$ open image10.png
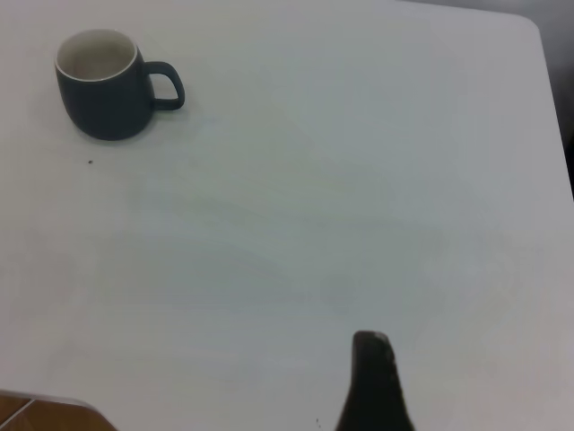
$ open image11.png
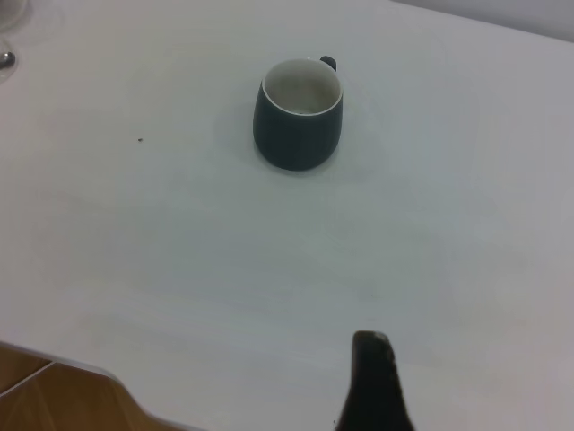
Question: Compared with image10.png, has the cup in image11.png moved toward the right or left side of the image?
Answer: Right.

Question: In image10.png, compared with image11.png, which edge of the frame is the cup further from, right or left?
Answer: Right.

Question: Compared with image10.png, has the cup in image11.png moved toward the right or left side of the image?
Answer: Right.

